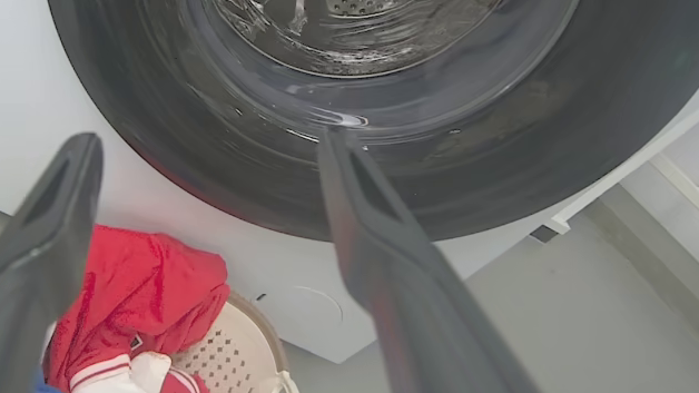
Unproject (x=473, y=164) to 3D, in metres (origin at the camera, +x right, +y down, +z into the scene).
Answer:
(0.104, -0.030, 0.500)

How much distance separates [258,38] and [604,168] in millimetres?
307

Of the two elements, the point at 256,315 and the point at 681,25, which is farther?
the point at 256,315

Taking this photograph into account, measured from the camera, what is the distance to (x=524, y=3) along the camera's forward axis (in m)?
0.445

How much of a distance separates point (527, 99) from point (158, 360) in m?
0.423

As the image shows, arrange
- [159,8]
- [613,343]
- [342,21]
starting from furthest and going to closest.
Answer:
[613,343]
[342,21]
[159,8]

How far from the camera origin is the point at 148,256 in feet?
1.732

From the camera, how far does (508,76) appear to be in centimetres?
47.4

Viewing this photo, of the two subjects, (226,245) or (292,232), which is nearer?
(292,232)

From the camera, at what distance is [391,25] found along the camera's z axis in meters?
0.483

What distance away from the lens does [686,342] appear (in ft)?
5.338

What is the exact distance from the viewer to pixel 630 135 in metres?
0.464

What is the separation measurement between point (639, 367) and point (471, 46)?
1.152 metres

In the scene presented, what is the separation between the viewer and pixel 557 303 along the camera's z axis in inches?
53.27

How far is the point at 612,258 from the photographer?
1.706m

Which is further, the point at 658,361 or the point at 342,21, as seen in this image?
the point at 658,361

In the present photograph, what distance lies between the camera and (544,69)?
17.96 inches

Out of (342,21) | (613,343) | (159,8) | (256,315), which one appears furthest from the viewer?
(613,343)

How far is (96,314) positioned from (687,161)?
1.855 m

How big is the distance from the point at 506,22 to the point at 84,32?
0.346 m

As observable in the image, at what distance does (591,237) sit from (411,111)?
4.425 feet

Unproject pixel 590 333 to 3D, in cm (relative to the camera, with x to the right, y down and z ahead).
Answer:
(51.0, 28.8, 135.3)

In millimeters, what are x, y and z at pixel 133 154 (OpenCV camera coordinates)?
(-216, -40, 522)
